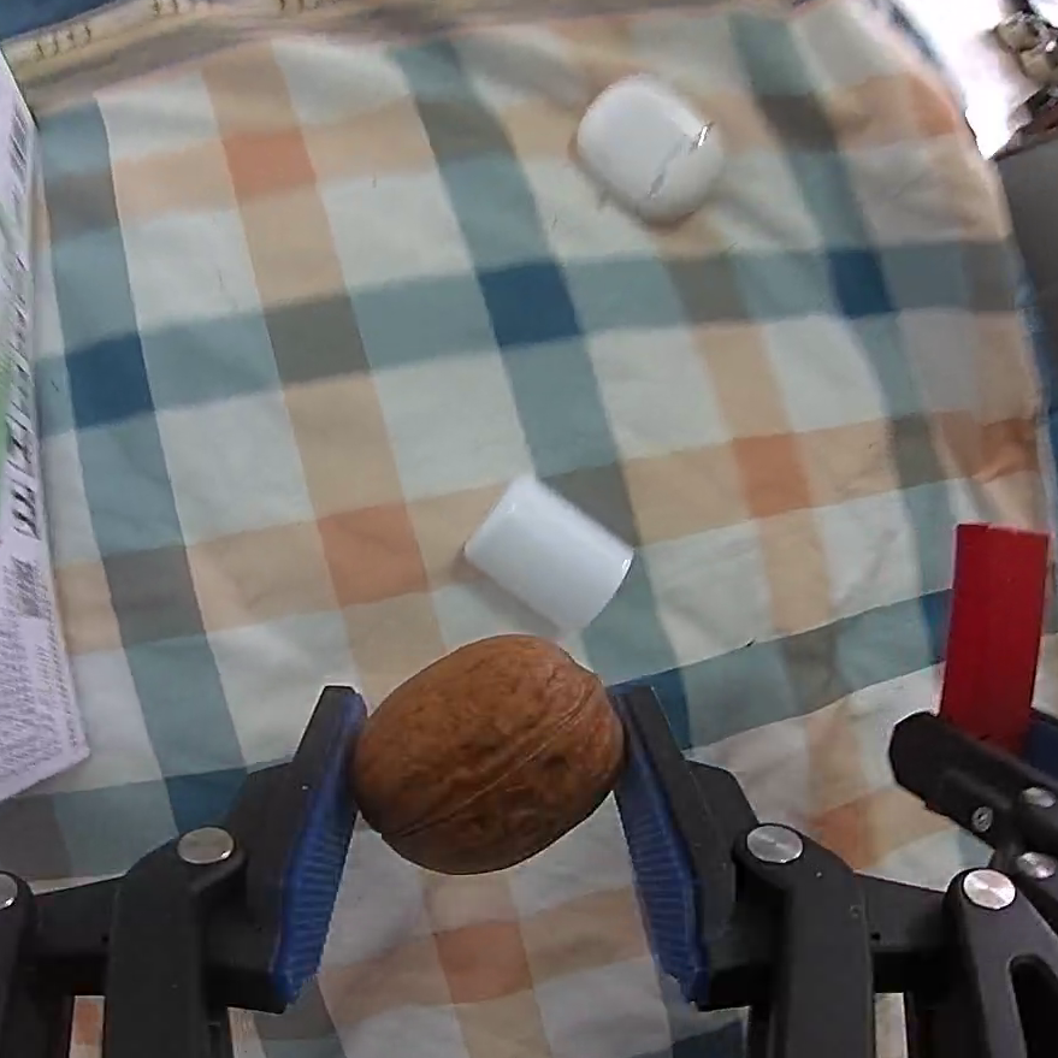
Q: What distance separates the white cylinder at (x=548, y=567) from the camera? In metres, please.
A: Maybe 0.218 m.
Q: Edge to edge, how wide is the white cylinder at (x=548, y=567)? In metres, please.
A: Maybe 0.046 m.
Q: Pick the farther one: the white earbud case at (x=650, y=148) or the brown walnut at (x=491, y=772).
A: It would be the white earbud case.
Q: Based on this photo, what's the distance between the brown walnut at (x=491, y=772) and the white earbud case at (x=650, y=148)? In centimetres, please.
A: Best guess: 23.0 cm.
